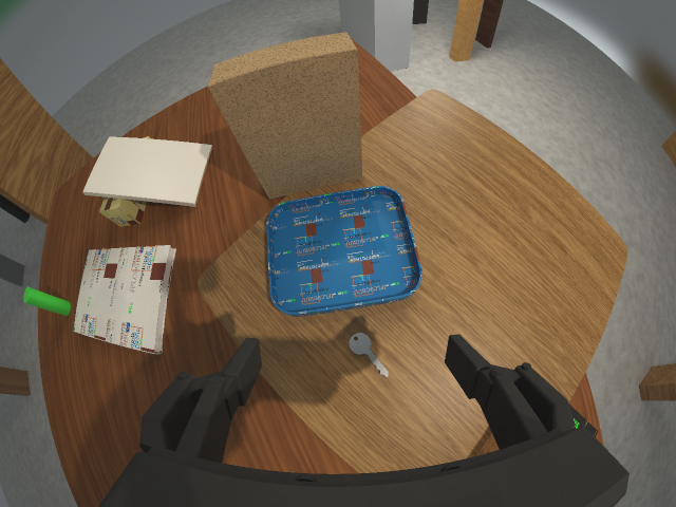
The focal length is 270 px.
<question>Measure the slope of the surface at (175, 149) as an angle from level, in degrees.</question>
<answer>~26°.</answer>
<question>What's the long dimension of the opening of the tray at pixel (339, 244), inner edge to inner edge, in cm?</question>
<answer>~14.0 centimeters.</answer>
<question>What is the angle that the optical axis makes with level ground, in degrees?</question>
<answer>~69°.</answer>
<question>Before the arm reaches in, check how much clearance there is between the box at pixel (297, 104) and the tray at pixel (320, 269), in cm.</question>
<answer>~1.9 centimeters.</answer>
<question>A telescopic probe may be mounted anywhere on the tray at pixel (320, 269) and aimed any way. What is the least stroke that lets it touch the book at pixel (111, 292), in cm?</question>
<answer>~13.1 centimeters.</answer>
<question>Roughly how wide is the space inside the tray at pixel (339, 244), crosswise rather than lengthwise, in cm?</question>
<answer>~11.7 centimeters.</answer>
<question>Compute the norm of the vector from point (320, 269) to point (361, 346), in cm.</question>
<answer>~8.5 centimeters.</answer>
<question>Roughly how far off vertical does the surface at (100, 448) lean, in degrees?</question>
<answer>~90°.</answer>
